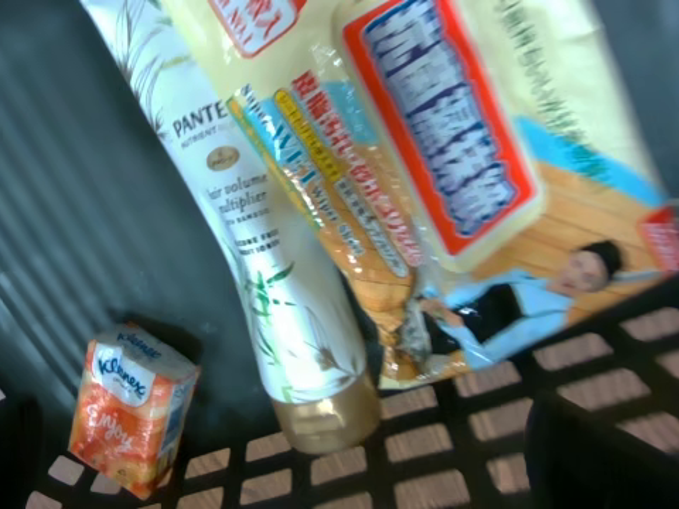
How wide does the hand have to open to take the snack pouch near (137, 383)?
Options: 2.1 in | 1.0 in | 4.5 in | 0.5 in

2.1 in

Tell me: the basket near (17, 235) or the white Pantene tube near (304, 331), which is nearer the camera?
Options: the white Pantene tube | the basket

the white Pantene tube

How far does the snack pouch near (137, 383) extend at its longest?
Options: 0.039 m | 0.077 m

0.077 m

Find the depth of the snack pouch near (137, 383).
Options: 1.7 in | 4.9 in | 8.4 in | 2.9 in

8.4 in

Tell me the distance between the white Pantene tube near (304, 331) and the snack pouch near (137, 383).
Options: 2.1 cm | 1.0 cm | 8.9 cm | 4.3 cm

8.9 cm

